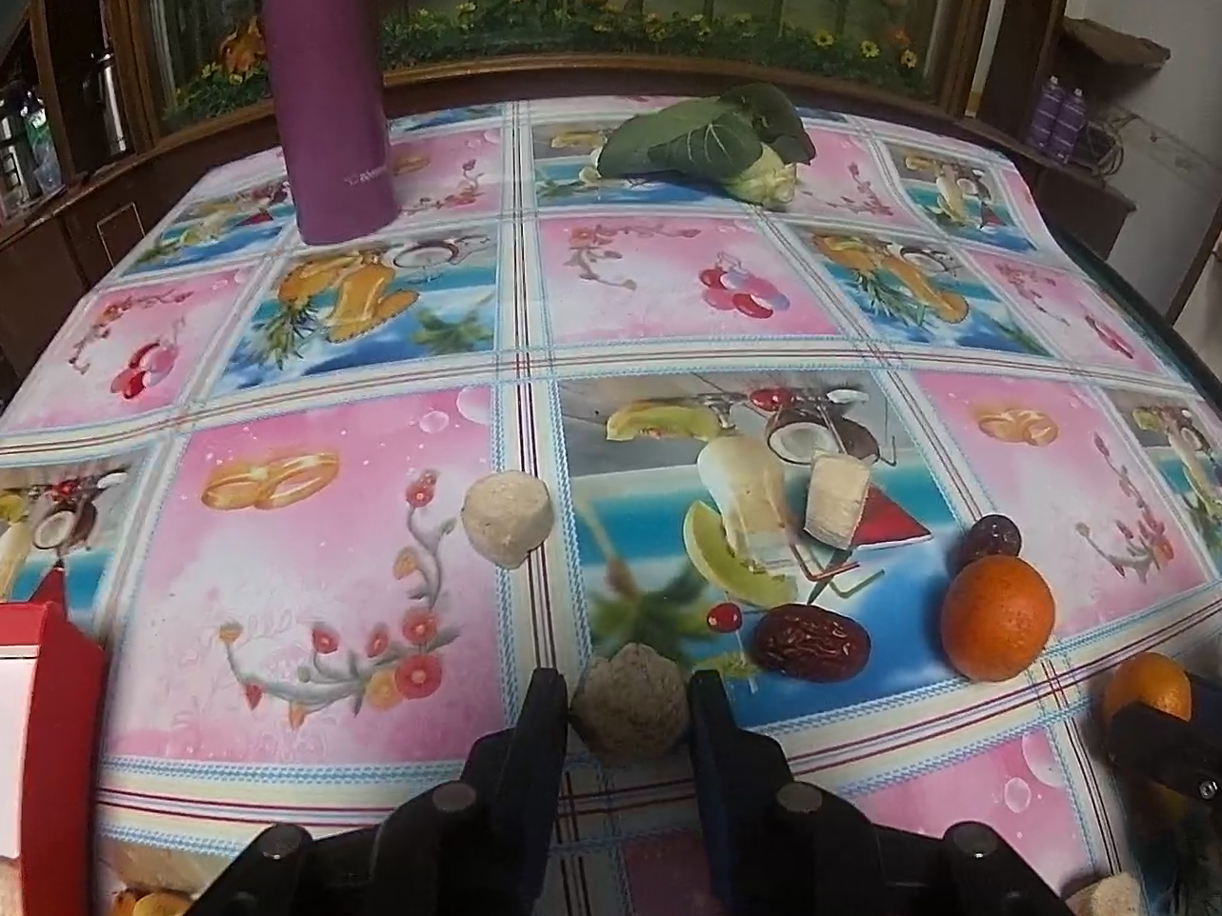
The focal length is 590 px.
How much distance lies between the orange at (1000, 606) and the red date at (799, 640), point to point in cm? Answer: 5.3 cm
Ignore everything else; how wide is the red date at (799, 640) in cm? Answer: 1.7 cm
